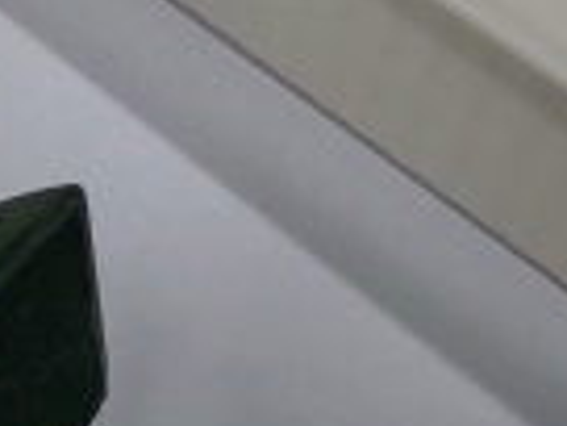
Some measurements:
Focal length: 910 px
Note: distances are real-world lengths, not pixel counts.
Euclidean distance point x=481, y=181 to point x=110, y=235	6 centimetres
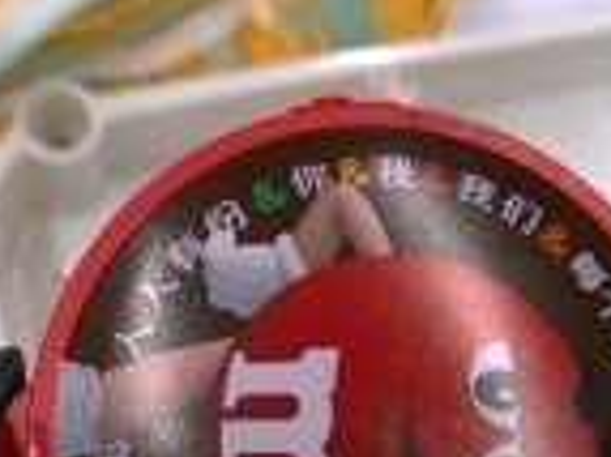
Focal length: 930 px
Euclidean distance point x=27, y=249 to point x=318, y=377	14 centimetres
